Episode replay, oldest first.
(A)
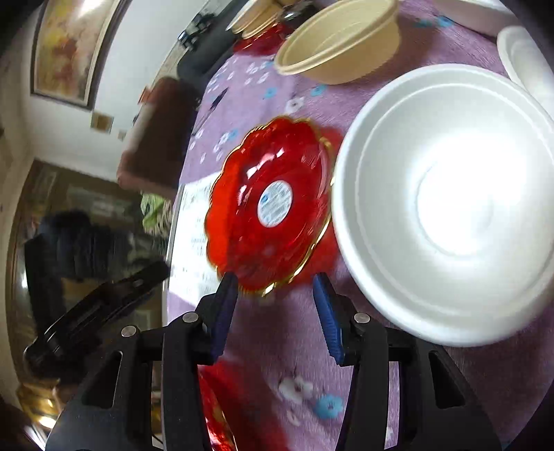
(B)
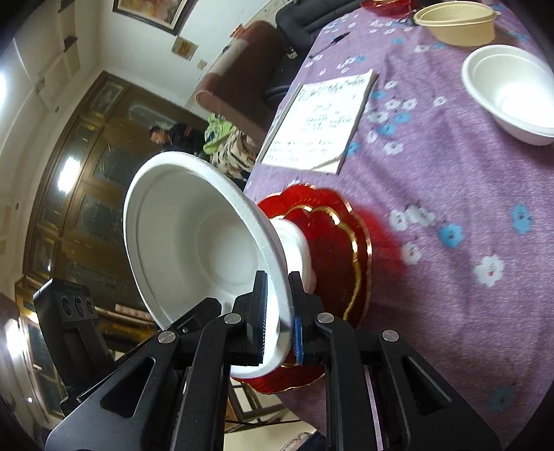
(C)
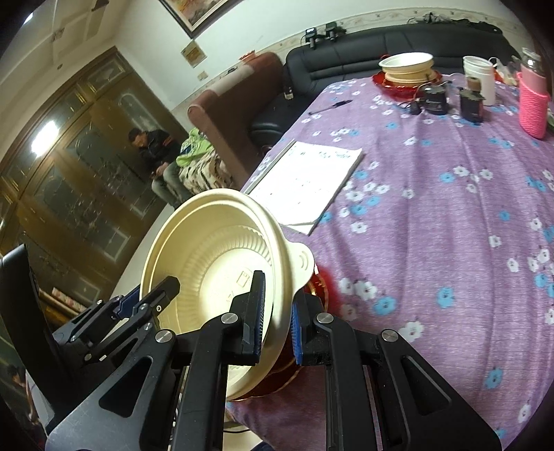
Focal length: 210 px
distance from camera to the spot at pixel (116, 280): 233.5 cm.
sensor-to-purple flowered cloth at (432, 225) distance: 21.0 cm.
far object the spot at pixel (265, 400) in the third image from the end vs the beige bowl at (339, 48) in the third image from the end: The spot at pixel (265, 400) in the third image from the end.
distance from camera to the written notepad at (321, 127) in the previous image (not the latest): 27.4 cm.
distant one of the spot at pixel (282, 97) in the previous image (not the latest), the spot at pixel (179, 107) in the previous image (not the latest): The spot at pixel (179, 107) in the previous image (not the latest).
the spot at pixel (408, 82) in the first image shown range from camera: 7.7 cm.
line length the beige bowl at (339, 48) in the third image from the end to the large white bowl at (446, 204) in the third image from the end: 11.9 cm.
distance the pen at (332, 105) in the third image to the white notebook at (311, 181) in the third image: 29.8 cm.
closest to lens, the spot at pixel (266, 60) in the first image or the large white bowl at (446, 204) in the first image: The large white bowl at (446, 204) in the first image.
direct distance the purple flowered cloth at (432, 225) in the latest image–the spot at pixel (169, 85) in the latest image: 323.7 cm.
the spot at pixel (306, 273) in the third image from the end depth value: 15.3 cm.
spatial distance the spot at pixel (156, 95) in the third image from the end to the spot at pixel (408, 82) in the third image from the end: 164.2 cm.
